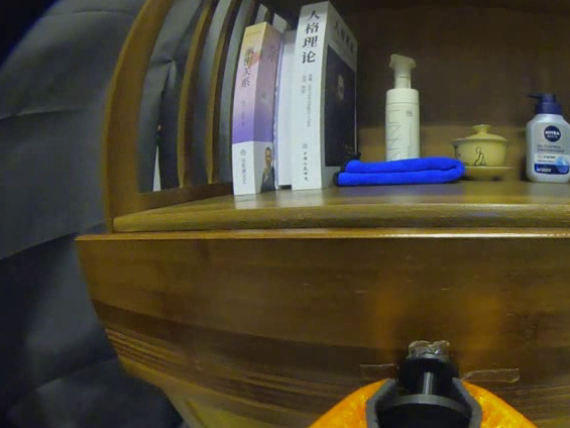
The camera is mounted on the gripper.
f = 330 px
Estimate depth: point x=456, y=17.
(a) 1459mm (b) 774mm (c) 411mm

c

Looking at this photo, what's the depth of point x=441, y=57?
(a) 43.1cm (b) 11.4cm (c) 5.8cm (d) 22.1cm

a

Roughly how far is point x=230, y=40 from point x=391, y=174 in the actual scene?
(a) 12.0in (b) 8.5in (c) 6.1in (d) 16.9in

a

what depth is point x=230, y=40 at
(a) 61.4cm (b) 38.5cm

b

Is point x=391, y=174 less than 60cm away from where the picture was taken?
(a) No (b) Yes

b

